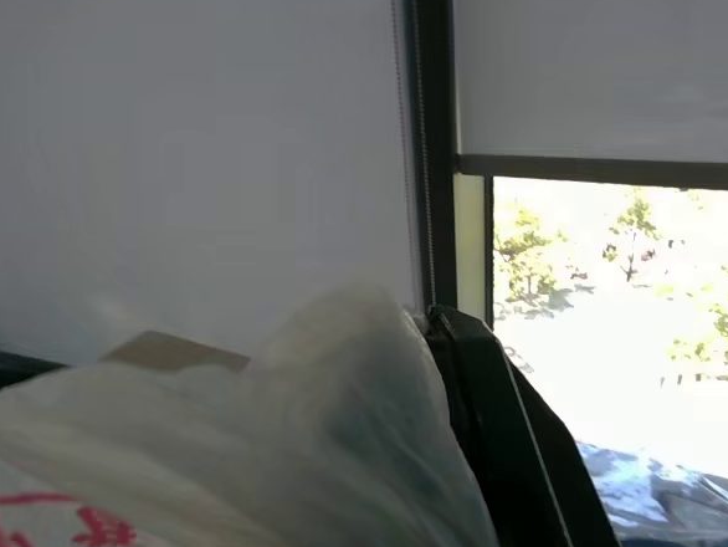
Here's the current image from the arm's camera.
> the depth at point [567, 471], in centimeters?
About 6.3cm from the camera.
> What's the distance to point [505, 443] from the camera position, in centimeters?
Roughly 6.3cm.
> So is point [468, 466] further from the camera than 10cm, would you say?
no
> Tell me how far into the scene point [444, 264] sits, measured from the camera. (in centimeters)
It's about 65.9cm away.
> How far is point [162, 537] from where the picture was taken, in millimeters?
About 85mm.
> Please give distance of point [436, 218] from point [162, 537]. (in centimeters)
Somewhere around 58.1cm.
